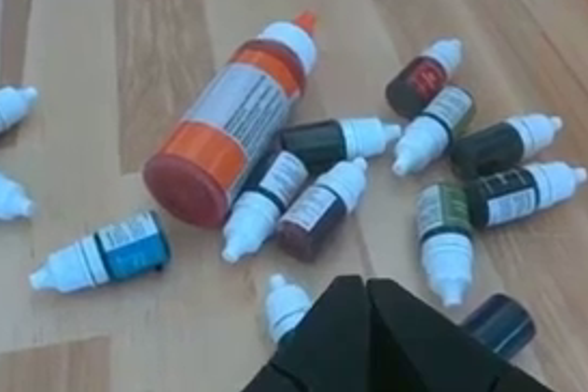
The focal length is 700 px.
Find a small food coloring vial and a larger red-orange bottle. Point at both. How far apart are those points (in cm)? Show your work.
Small food coloring vial: at (119, 253), depth ~ 24.3 cm
Larger red-orange bottle: at (197, 169), depth ~ 25.0 cm
Offset across the image ~ 3.9 cm
Depth offset = 25.0 - 24.3 = 0.7 cm
Distance = sqrt(offset across the image**2 + depth offset**2) = sqrt(3.9**2 + 0.7**2) = 4.0 cm
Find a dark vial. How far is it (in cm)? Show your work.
Position in the image: (498, 322)
Edge pixels: (480, 305), (523, 347)
Size in pixels = sqrt((523 - 480)**2 + (347 - 305)**2) = 60 px
True size ~ 1.8 cm
Distance from the camera = focal length * true size / size in pixels = 700 * 1.8 / 60 = 21.0 cm
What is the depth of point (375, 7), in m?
0.364
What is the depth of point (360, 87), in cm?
32.3
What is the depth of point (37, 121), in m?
0.311
